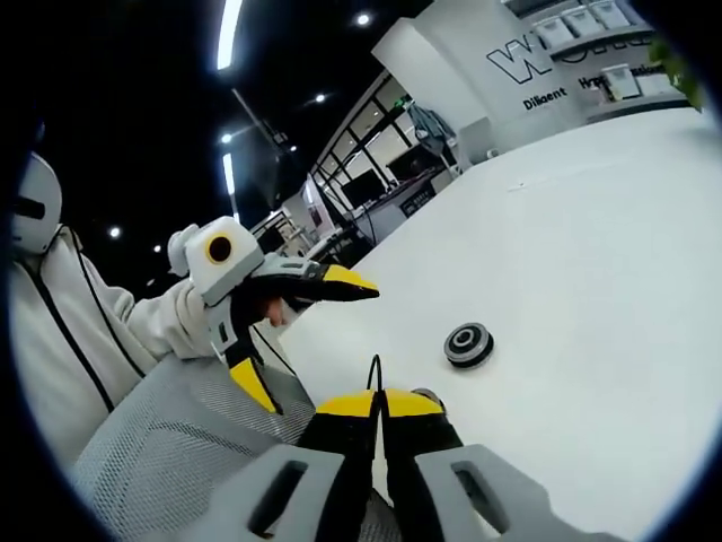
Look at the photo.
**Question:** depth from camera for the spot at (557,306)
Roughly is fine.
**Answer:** about 17 centimeters

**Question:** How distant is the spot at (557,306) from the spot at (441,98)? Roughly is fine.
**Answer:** about 271 centimeters

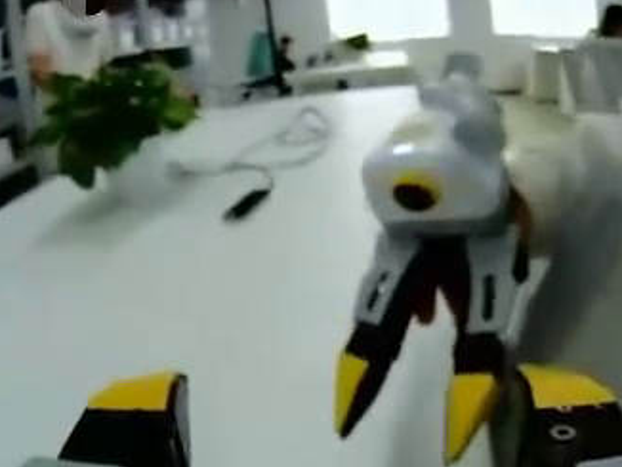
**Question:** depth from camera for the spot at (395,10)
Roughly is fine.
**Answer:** about 459 centimeters

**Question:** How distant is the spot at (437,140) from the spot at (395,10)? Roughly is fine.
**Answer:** about 532 centimeters

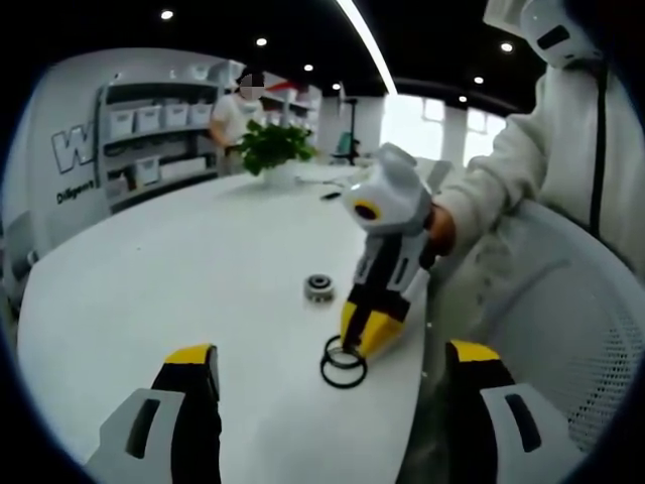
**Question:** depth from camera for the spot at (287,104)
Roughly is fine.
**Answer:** about 310 centimeters

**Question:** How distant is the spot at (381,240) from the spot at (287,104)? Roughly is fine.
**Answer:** about 388 centimeters

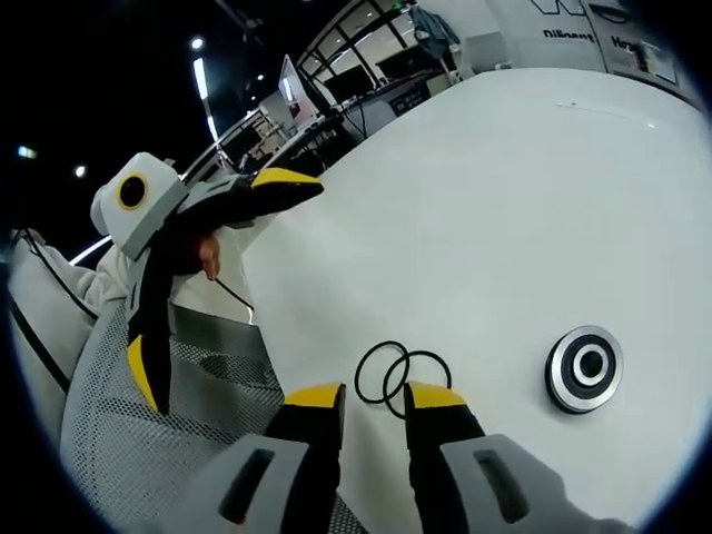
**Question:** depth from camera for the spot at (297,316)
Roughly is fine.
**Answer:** about 23 centimeters

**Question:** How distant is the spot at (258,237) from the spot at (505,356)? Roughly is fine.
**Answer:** about 51 centimeters

